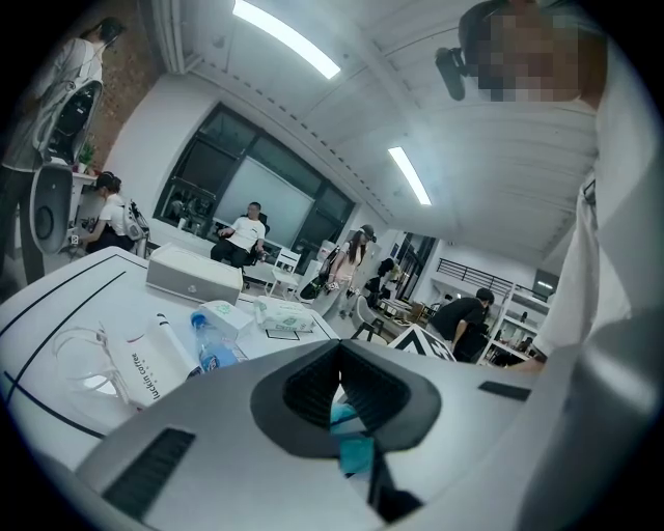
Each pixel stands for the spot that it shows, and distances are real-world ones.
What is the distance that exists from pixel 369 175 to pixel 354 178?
38.4 centimetres

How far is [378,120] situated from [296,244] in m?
2.608

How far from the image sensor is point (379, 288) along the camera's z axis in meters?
4.695

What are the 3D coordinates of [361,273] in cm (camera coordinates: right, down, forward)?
(63.4, 24.8, 377.2)

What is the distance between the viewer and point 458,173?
167.7 centimetres

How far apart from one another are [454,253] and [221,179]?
22.466ft

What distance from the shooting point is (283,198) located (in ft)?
9.240

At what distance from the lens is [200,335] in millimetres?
213

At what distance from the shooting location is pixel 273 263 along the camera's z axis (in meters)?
3.029

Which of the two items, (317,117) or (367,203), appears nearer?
(317,117)

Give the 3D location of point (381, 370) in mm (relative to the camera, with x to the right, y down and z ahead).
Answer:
(23, 53, 67)

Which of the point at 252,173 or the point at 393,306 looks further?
the point at 393,306

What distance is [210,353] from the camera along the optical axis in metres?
0.176

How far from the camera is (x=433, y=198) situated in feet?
8.266

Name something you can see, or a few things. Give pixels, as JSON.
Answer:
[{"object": "flat white paper bag", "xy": [145, 363]}]

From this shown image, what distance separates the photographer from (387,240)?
457.1cm

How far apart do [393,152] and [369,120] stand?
59.3 cm

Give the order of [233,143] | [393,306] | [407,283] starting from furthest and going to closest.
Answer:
[407,283]
[393,306]
[233,143]
